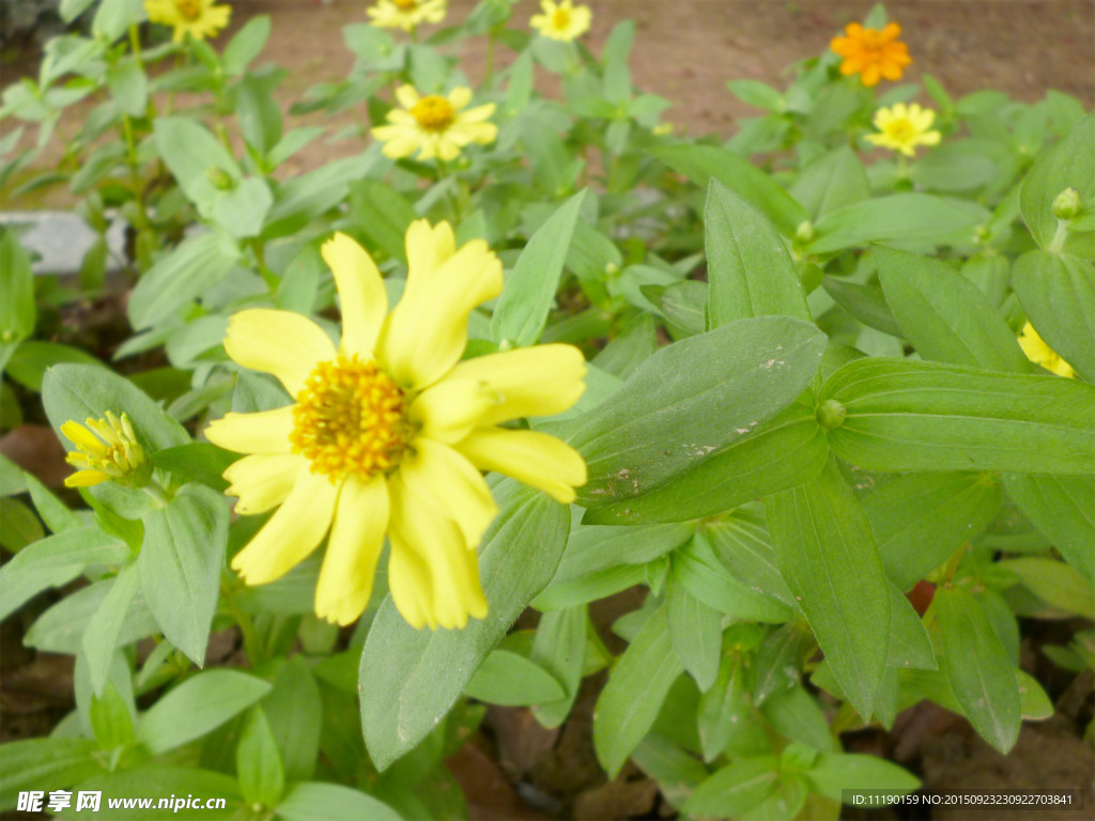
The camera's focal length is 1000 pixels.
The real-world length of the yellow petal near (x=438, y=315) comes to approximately 1.7 centimeters.
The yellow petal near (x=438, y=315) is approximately 0.8 centimeters in width.
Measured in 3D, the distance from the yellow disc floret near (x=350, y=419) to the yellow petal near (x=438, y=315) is 1.5 centimeters.
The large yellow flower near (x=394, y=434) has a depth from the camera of 10.5 centimeters.
